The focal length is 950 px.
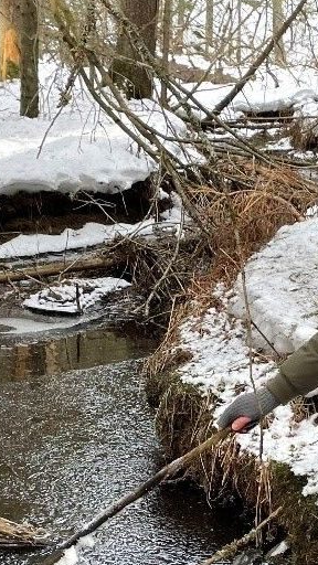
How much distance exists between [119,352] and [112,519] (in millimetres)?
3064

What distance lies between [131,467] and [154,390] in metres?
1.02

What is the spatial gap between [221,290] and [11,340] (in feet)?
7.63

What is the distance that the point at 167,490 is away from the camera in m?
5.71

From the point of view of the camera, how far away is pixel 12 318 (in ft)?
30.7

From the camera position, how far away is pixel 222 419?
3781 millimetres

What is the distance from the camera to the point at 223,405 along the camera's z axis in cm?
561

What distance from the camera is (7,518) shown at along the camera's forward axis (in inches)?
208

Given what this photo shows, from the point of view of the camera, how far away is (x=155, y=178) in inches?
458

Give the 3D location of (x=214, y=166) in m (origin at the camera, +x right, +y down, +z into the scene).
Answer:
(0.41, -0.85, 7.09)

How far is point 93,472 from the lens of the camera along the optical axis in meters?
5.85

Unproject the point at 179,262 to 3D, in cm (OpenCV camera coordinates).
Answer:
(18, -17, 830)

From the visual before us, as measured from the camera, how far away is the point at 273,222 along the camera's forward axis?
748cm

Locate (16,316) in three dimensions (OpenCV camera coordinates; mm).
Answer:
(-1394, 335, 9436)

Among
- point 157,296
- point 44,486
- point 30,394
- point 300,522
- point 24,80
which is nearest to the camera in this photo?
point 300,522

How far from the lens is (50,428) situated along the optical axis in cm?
657

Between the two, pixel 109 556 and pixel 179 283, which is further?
pixel 179 283

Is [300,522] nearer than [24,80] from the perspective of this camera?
Yes

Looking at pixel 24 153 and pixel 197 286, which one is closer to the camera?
pixel 197 286

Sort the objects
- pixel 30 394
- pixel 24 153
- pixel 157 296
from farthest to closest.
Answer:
pixel 24 153
pixel 157 296
pixel 30 394

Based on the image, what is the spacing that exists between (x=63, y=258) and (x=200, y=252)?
2536mm

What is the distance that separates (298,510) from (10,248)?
6911 millimetres

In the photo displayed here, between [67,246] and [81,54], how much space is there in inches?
257
